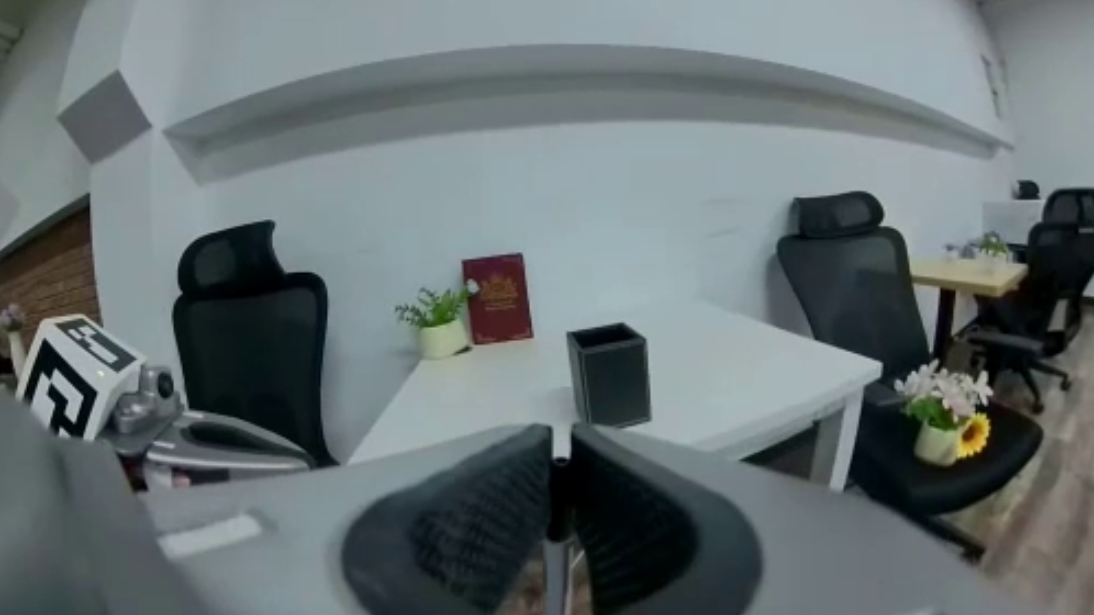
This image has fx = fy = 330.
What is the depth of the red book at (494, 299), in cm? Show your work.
Real size ≈ 16.4 cm
Opposite edges: (465, 303), (528, 295)
Size in the image = √((528 - 465)² + (303 - 295)²) = 64 px
Depth = focal length × real size / size in the image = 330 × 16.4 / 64 = 84.6 cm
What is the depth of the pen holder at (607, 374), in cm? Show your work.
Real size ≈ 9.5 cm
Opposite edges: (572, 379), (648, 373)
Size in the image = √((648 - 572)² + (379 - 373)²) = 76 px
Depth = focal length × real size / size in the image = 330 × 9.5 / 76 = 41.2 cm
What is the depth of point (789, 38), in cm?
85.7
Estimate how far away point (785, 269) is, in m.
0.940
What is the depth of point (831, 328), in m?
0.842
